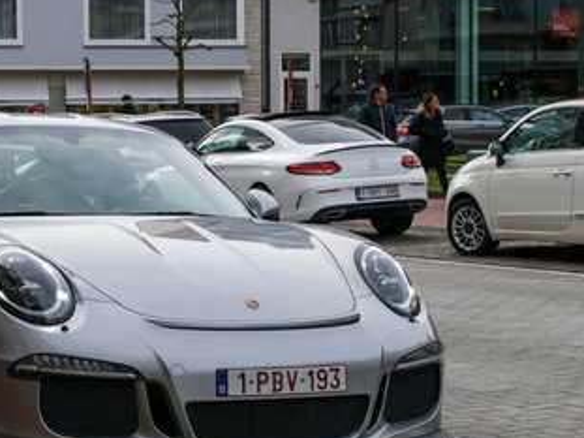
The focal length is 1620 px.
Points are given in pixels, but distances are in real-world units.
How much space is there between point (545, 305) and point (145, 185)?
256 inches

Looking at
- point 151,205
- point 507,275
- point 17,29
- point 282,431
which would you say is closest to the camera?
point 282,431

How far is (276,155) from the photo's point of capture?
20287 mm

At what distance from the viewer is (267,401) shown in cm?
541

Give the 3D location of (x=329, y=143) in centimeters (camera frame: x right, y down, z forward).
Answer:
(46, -93, 2006)

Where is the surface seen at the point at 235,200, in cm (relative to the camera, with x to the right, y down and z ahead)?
(-25, -8, 719)

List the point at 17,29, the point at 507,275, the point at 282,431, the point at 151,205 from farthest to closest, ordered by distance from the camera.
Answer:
1. the point at 17,29
2. the point at 507,275
3. the point at 151,205
4. the point at 282,431

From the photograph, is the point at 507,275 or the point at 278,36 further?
the point at 278,36

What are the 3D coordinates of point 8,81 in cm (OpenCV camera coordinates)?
(-929, -450, 5252)

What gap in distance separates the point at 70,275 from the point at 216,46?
48.5m

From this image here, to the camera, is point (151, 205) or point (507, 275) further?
point (507, 275)

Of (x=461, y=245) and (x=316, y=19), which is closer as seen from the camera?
(x=461, y=245)

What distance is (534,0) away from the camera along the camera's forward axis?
5467 centimetres

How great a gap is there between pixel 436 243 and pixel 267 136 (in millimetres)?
2644

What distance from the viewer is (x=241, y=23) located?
5393 centimetres

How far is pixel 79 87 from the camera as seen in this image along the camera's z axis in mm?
52905

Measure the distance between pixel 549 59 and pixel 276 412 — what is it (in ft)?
165

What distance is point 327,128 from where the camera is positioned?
2053 cm

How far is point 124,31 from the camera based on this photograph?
2099 inches

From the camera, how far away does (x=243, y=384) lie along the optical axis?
17.5 feet

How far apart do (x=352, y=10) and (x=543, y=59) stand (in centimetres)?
663

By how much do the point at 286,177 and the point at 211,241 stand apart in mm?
13695

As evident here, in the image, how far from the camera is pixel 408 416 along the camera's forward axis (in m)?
5.80
